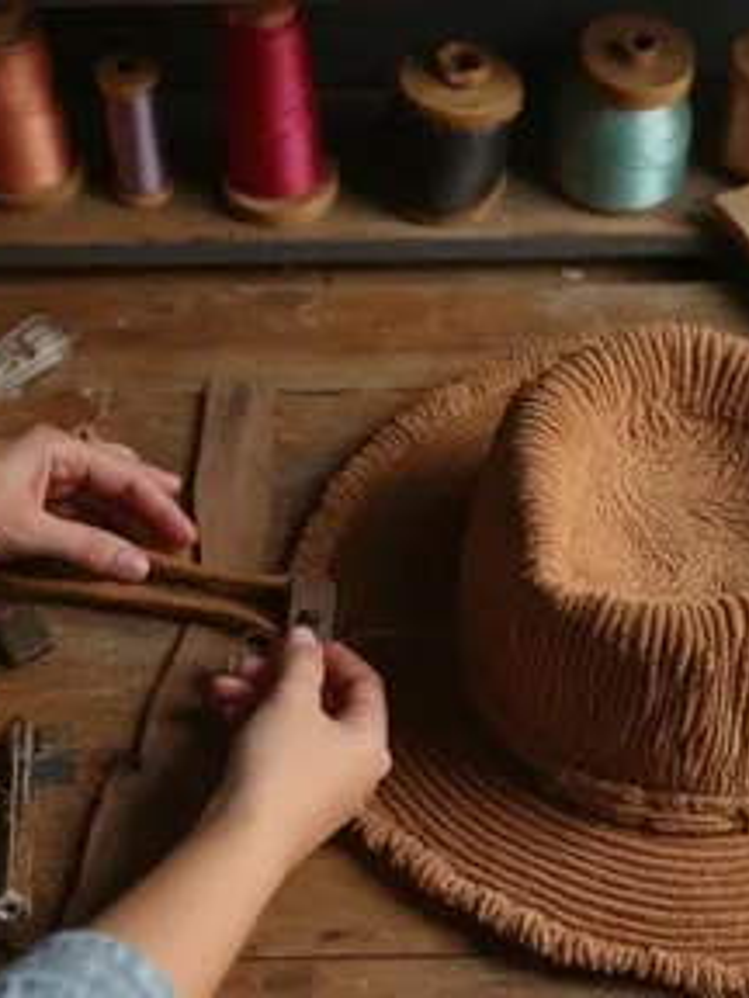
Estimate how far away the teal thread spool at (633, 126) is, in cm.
148.2
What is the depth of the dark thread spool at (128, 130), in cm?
151.4
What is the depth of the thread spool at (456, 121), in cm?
148.0
